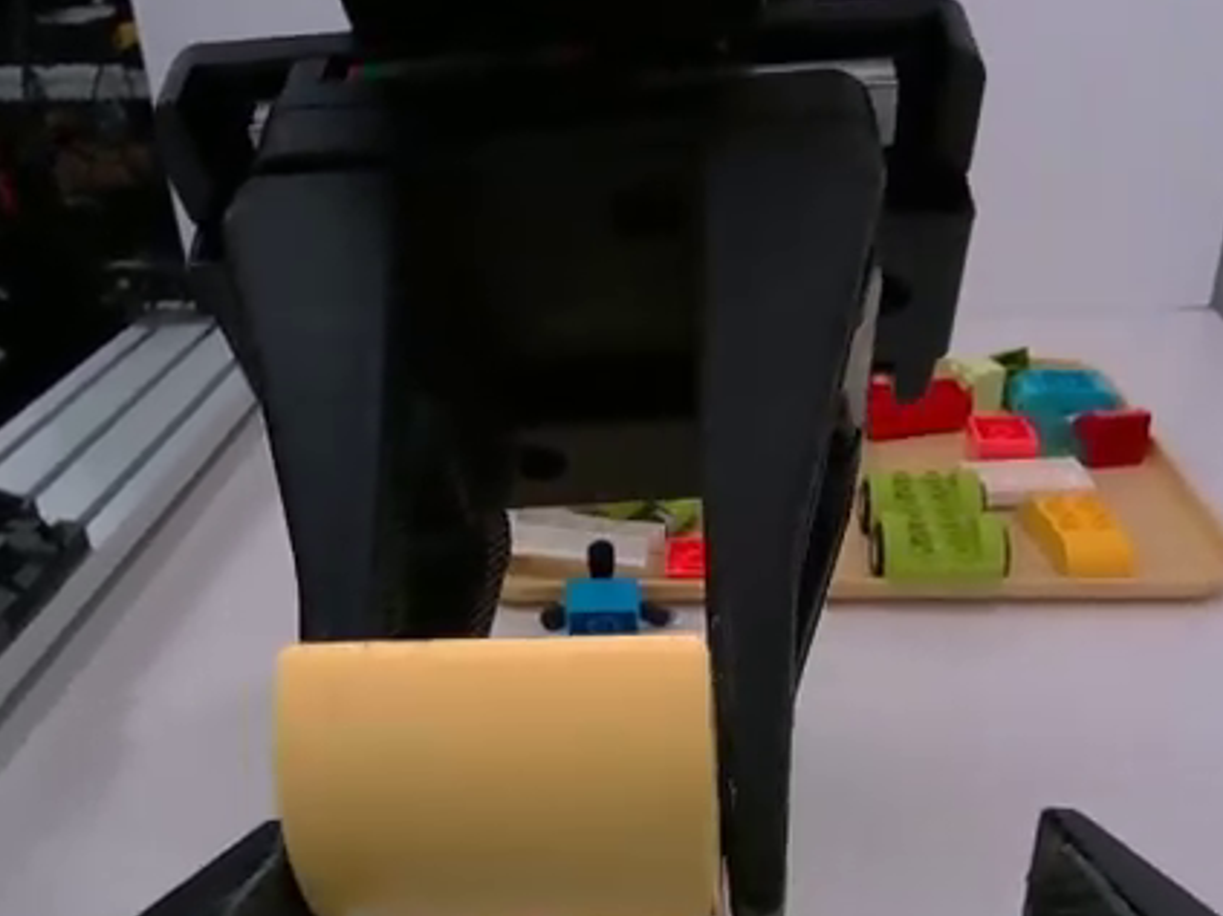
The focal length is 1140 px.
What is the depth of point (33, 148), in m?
1.704
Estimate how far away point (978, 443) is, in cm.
63.3
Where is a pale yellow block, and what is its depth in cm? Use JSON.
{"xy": [469, 781], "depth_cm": 7.9}
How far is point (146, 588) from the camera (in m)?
0.563
